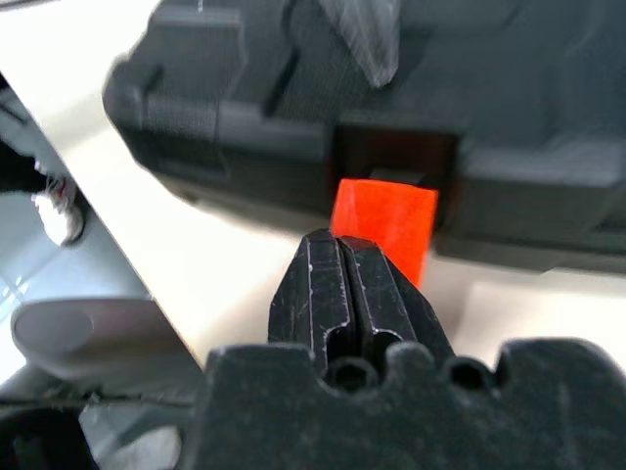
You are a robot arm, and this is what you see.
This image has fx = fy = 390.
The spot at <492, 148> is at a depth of 0.10 m.
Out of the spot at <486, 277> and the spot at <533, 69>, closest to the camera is the spot at <533, 69>.
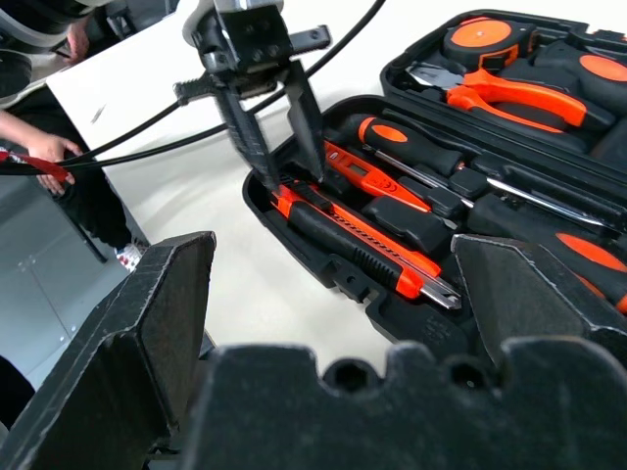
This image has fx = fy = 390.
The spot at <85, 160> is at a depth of 0.37 m.
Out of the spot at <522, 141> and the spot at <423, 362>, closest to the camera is the spot at <423, 362>.
